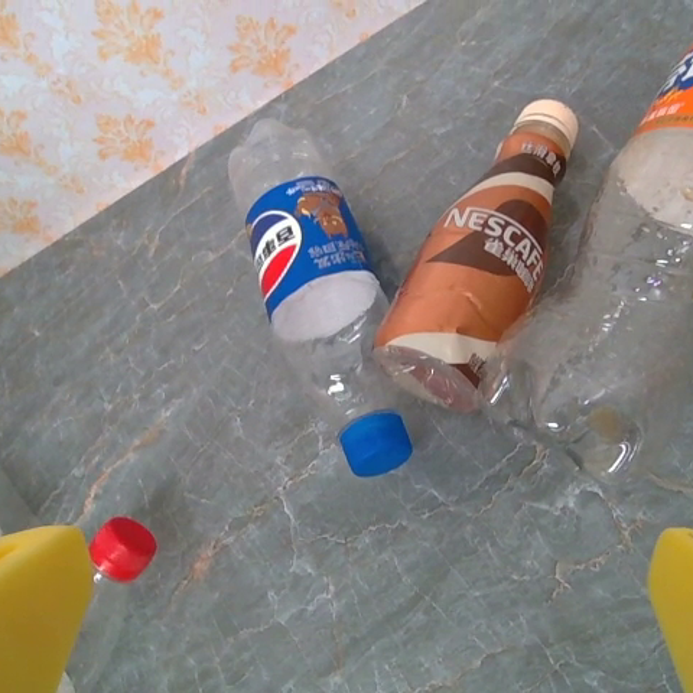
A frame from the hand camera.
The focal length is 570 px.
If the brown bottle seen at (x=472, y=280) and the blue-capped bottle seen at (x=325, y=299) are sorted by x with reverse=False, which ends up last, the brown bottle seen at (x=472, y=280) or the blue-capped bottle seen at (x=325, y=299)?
The brown bottle.
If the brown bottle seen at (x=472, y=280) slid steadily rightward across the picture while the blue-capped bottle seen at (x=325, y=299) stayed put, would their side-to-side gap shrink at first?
No.
